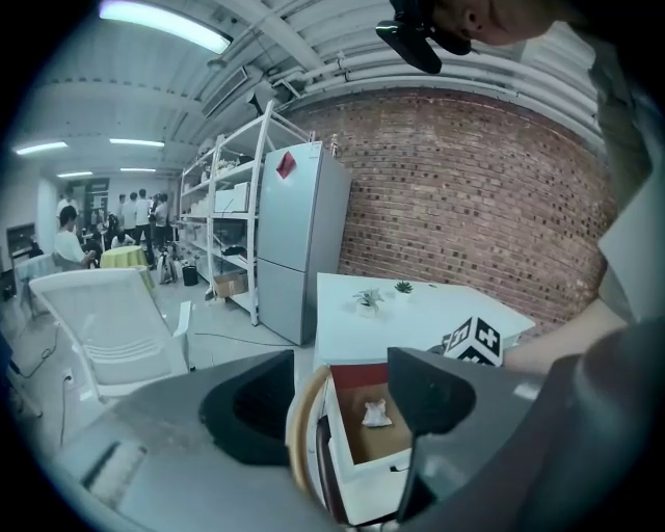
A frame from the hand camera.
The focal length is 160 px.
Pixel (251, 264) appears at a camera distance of 1.18m.
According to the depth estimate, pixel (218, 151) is 1.26m from the camera.
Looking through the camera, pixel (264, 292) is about 1.21m away.
